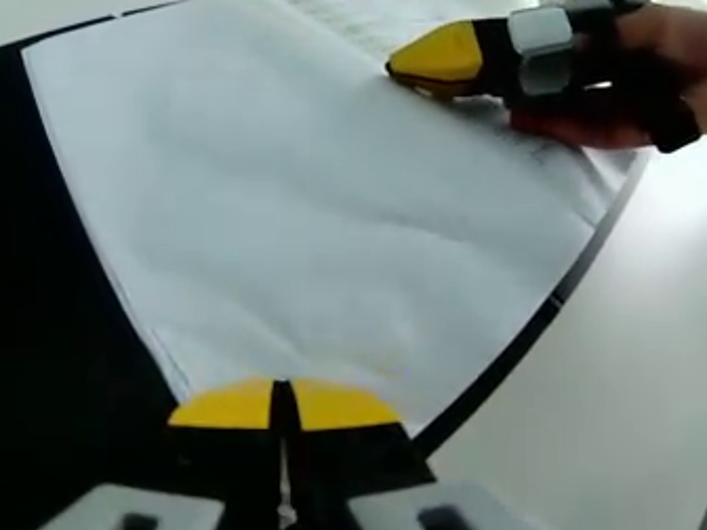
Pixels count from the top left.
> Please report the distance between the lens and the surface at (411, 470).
About 3.1 inches from the camera.
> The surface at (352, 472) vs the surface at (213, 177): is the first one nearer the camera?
Yes.
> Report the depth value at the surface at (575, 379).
6.2 inches from the camera.
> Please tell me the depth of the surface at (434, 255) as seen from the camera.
The surface at (434, 255) sits about 6.8 inches away.
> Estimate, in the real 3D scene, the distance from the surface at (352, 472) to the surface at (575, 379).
Around 4.7 inches.
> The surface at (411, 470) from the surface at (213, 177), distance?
Roughly 5.4 inches.
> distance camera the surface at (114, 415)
The surface at (114, 415) sits about 4.4 inches away.
